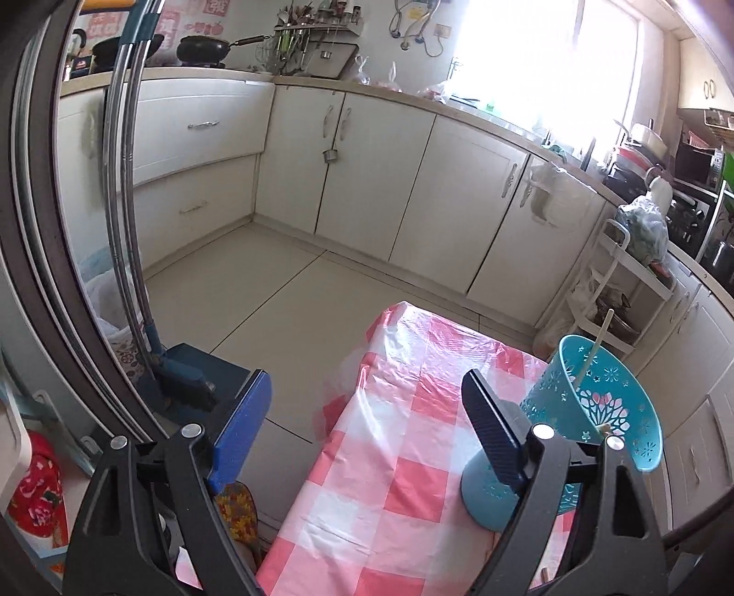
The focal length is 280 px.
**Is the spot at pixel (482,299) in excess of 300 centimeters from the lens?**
no

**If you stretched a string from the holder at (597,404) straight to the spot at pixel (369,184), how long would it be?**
106.9 centimeters

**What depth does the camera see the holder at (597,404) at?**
18.0 centimeters

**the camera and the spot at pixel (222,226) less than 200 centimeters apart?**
yes

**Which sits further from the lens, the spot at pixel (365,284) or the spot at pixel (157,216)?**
the spot at pixel (365,284)

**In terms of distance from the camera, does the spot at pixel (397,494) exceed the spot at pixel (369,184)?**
no

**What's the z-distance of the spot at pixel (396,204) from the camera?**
108.5 centimeters

